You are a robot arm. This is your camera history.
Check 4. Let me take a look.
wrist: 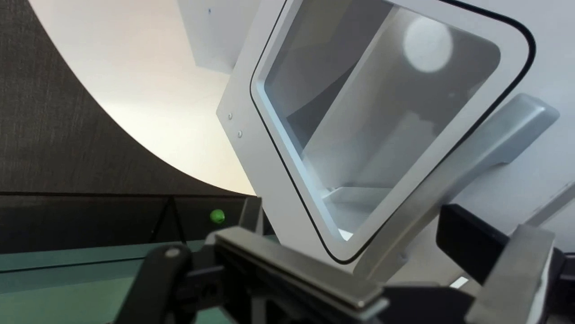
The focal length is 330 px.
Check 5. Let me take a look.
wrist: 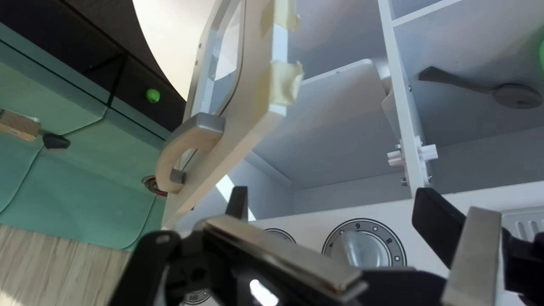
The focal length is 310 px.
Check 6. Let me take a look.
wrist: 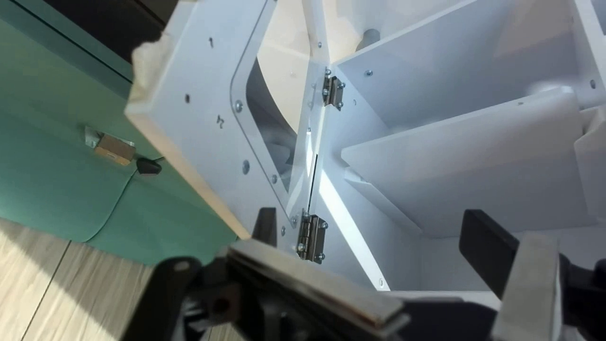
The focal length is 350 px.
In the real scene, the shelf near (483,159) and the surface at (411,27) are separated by 0.162 m, point to point.
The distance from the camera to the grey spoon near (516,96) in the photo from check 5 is 0.362 m.
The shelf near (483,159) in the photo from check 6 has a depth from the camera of 0.341 m.
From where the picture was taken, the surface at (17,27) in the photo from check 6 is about 1.019 m away.
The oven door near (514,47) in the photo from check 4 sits 0.148 m from the camera.
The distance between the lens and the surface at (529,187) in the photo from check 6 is 0.371 m.
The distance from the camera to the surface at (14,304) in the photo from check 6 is 1.422 m.
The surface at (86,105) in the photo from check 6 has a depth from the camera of 1.305 m.
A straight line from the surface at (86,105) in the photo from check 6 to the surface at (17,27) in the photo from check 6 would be 0.334 m long.
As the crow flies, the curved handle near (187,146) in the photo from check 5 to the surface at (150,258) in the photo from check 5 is 0.124 m.
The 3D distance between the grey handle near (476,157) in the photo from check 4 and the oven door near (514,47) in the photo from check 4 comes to 0.057 m.
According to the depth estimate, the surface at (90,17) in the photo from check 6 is 1.448 m from the camera.
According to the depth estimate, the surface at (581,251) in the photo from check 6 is 0.421 m from the camera.
